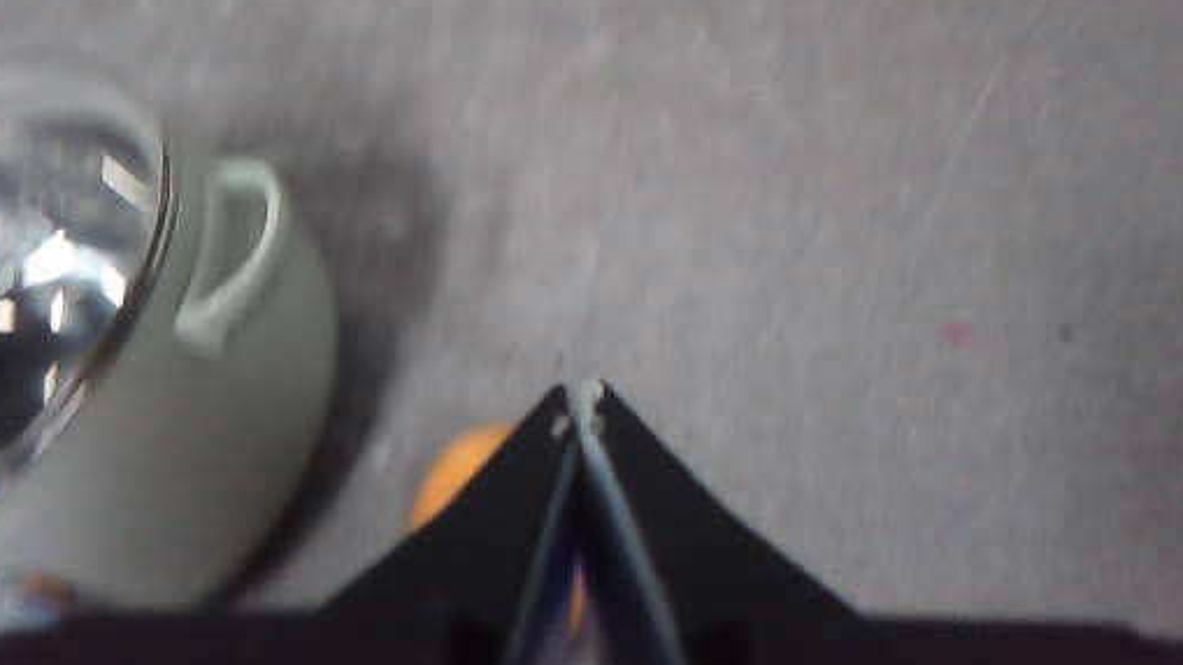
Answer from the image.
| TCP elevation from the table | 25.5 centimeters |
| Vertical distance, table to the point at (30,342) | 5.7 centimeters |
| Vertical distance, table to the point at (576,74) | 0.0 centimeters |
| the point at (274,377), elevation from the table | 6.5 centimeters |
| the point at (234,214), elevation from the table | 11.0 centimeters |
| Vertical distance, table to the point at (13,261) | 8.7 centimeters |
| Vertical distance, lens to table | 37.1 centimeters |
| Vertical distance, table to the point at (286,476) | 3.5 centimeters |
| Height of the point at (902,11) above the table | 0.0 centimeters |
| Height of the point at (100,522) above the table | 9.9 centimeters |
